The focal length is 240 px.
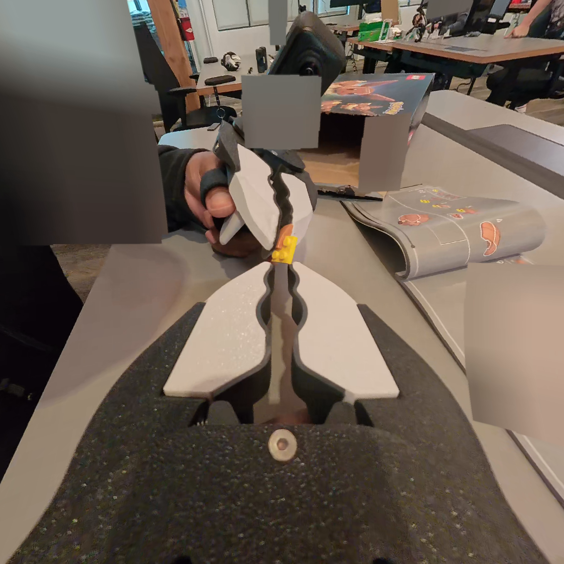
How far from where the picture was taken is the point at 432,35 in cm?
225.7

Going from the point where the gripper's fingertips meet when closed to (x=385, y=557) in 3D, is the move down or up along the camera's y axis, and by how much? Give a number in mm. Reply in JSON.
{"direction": "down", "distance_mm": 53}

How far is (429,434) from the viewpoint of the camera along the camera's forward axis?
56 mm

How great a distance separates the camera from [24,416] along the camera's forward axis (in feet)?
0.582

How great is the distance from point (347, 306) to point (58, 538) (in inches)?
3.56

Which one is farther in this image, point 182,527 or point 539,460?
point 539,460

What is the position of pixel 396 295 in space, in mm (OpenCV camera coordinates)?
(107, 12, 221)

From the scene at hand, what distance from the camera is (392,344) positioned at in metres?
0.079

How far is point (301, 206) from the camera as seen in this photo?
172 mm

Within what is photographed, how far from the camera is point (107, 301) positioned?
24.6 cm

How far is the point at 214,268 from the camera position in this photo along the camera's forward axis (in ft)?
0.870

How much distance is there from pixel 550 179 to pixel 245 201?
0.436m

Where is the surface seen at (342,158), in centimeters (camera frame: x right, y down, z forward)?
(10.5, -21.6, 41.2)

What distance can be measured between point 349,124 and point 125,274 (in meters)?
0.515

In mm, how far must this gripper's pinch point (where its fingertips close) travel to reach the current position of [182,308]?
135

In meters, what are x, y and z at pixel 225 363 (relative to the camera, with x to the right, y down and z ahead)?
(-0.017, 0.024, 0.071)

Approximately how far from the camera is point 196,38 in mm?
4968

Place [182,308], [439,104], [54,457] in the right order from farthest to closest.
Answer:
[439,104]
[182,308]
[54,457]

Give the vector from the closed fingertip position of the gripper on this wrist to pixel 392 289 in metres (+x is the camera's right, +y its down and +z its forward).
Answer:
(0.105, 0.017, 0.081)

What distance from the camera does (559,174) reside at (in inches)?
12.85

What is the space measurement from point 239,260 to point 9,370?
0.200m

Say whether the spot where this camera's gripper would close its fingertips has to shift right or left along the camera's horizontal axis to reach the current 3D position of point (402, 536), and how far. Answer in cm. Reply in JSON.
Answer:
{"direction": "right", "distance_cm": 2.0}

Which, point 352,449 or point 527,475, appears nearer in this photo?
point 352,449

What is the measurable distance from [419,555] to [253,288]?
3.32 inches

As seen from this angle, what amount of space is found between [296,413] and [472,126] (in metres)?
0.612

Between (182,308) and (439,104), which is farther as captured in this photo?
(439,104)

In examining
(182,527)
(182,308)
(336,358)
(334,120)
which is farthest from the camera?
(334,120)
